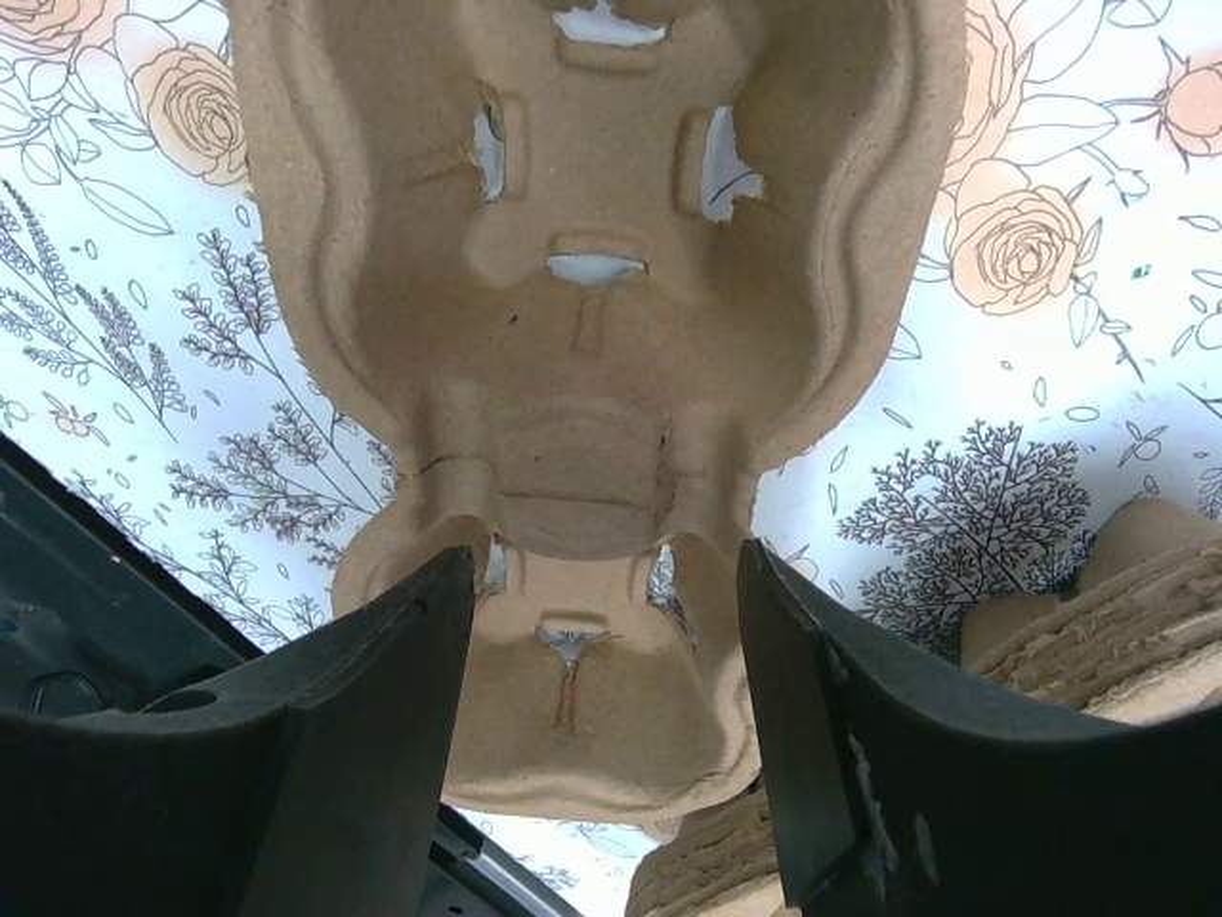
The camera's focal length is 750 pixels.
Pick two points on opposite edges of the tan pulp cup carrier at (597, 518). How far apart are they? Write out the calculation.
True size ≈ 18.0 cm
Endpoints: (597, 44), (597, 818)
Size in pixels = 818 - 44 = 774 px
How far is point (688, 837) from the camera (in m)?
0.206
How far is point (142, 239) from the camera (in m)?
0.172
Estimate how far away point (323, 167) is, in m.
0.116
